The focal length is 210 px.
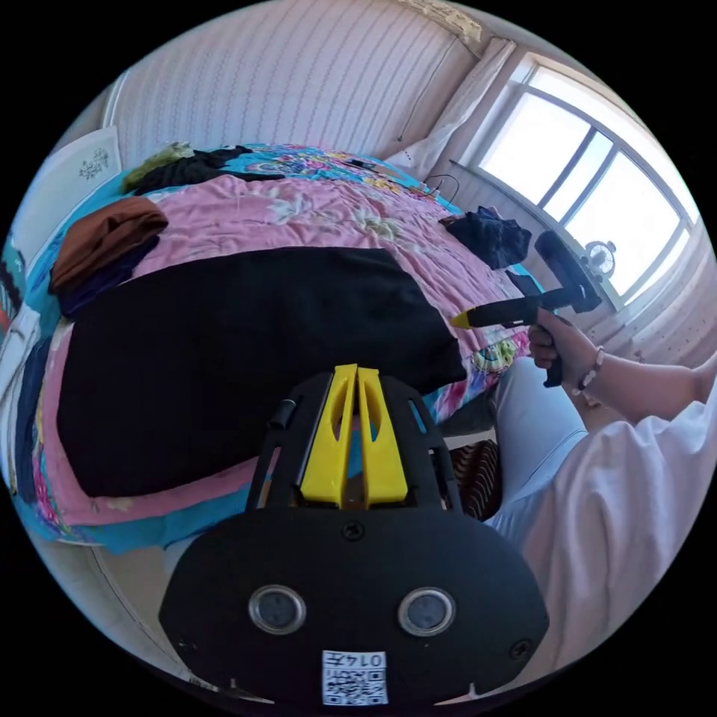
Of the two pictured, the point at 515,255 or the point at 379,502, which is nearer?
the point at 379,502

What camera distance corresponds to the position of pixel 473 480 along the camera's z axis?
1.072ft

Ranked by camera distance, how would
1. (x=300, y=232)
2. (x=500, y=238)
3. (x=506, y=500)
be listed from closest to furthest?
(x=506, y=500)
(x=300, y=232)
(x=500, y=238)

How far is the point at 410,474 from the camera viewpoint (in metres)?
0.066

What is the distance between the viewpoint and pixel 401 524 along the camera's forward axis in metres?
0.047

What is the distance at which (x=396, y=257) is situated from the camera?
456 mm

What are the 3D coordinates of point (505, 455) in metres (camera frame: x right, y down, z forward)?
(0.283, 0.175, 0.333)

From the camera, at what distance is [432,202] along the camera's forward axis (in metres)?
0.997

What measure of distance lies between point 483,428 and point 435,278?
48.9cm

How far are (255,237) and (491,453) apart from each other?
639 millimetres

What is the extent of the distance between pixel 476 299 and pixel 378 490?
0.550 metres

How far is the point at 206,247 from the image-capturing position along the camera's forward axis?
285 millimetres

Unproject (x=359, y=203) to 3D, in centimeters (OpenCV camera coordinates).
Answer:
(-0.7, -54.3, 57.7)

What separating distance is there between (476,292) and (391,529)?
1.998ft

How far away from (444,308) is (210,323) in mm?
399

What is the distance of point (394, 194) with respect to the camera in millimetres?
805

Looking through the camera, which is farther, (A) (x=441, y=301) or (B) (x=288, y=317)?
(A) (x=441, y=301)

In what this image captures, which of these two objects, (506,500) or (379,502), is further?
(506,500)

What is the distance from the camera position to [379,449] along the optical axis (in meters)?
0.074

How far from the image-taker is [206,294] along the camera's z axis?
0.202 m

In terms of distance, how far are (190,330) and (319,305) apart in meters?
0.157

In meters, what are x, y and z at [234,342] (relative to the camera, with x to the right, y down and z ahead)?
(-0.135, -0.025, 0.198)

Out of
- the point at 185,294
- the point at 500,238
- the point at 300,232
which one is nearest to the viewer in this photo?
the point at 185,294
